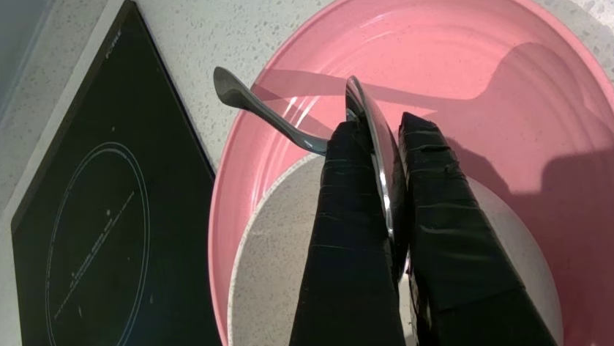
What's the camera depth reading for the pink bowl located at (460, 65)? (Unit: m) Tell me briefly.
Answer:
About 0.181 meters.
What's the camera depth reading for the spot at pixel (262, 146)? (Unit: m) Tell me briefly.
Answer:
About 0.264 meters.
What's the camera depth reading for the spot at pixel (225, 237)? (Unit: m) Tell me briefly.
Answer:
About 0.262 meters.
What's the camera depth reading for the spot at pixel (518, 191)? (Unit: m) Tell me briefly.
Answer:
About 0.164 meters.
